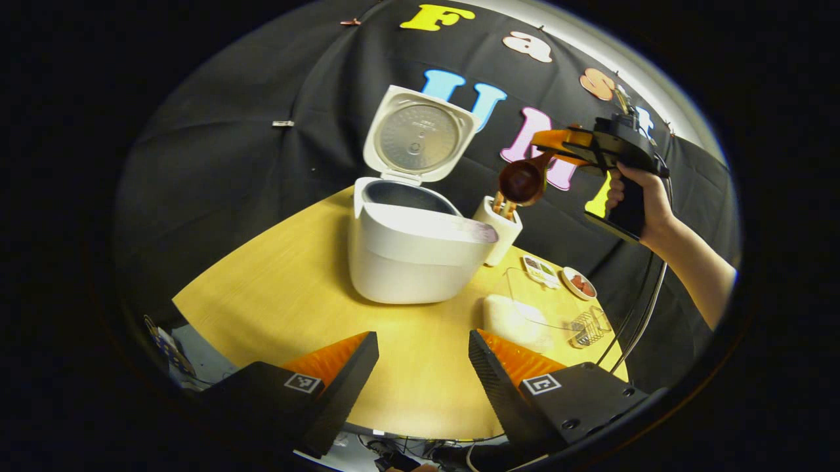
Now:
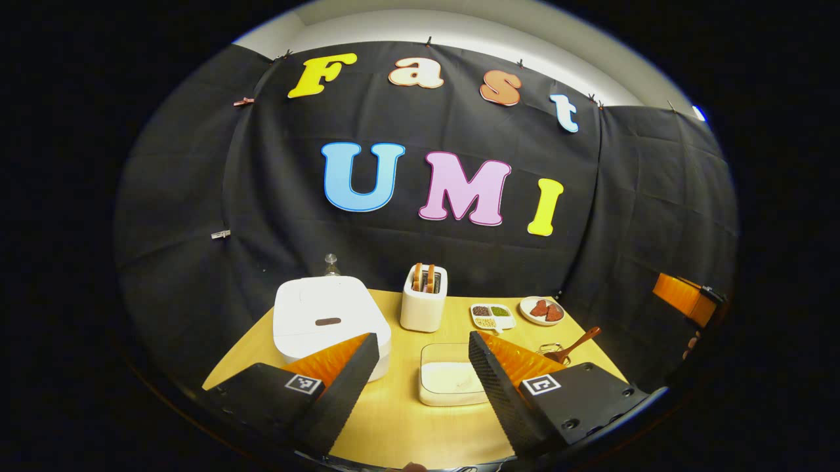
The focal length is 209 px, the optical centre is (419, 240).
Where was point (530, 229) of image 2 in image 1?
[587, 207]
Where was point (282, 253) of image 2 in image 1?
[342, 155]
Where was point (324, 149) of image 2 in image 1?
[428, 73]
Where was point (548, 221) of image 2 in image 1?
[603, 206]
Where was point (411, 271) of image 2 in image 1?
[487, 198]
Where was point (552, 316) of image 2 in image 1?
[586, 292]
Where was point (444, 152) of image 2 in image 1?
[540, 111]
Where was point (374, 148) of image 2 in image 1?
[478, 86]
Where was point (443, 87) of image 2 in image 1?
[551, 64]
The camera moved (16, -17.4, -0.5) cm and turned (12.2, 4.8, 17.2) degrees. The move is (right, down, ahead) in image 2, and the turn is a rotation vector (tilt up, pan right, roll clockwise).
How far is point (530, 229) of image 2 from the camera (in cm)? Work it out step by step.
Match in image 1: (587, 207)
Lens distortion: too large to triangulate
Estimated depth ~ 85.6 cm
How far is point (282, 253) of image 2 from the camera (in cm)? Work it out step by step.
Match in image 1: (342, 155)
Lens distortion: too large to triangulate
Estimated depth ~ 81.4 cm
